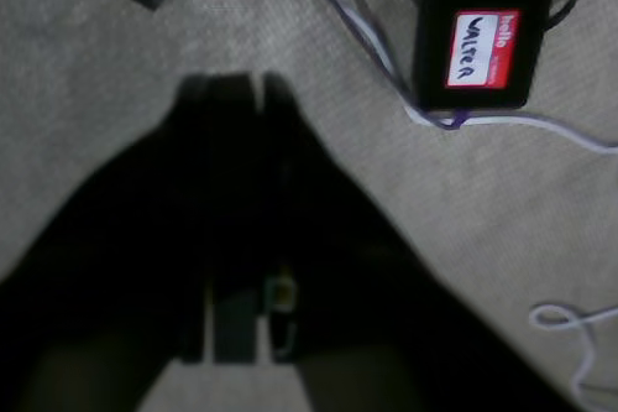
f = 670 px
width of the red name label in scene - 5.7 centimetres
